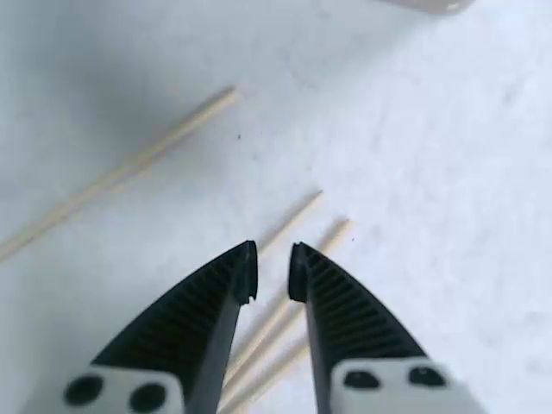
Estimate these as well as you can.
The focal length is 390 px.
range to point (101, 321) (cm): 21.1
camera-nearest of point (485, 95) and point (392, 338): point (392, 338)
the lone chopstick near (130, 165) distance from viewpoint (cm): 20.3
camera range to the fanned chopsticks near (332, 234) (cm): 20.0
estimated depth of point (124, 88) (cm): 20.1
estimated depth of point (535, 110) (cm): 18.9
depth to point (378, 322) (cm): 9.7
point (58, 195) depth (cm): 20.7
